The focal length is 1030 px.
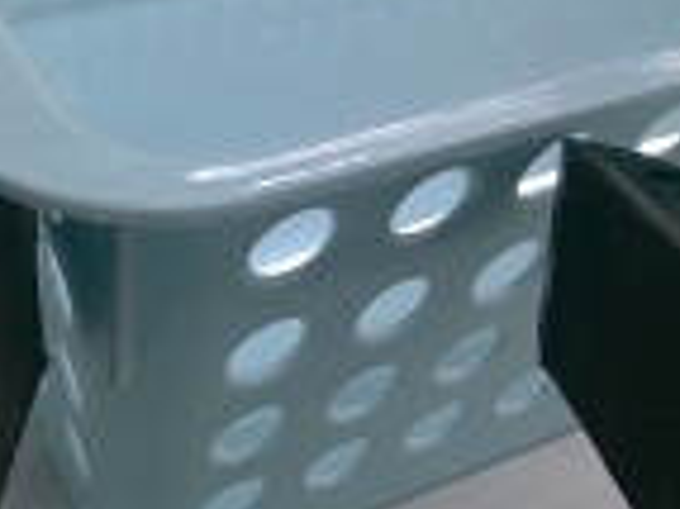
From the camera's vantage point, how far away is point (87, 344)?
95mm

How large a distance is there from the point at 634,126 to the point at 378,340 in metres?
0.034

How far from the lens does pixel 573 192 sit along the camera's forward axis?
0.099 metres

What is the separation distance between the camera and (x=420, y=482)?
0.151 meters

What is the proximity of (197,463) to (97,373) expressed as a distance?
0.017 meters

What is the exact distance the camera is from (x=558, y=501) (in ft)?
0.523

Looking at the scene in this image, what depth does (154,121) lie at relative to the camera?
0.205m

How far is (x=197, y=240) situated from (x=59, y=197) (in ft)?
0.042

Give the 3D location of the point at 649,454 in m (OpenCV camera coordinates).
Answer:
(0.024, 0.016, 0.088)

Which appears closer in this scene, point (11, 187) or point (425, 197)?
point (11, 187)

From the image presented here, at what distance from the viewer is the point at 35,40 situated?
0.711 feet

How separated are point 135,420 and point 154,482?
0.41 inches

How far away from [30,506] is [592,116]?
89 millimetres

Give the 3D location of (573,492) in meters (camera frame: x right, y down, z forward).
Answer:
(0.034, 0.035, 0.160)

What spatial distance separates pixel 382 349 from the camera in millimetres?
114

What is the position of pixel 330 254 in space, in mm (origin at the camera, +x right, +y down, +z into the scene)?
(-1, 0, 95)

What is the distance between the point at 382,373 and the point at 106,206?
0.052 metres

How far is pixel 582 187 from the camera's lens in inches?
3.82

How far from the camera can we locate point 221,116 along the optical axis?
0.209m
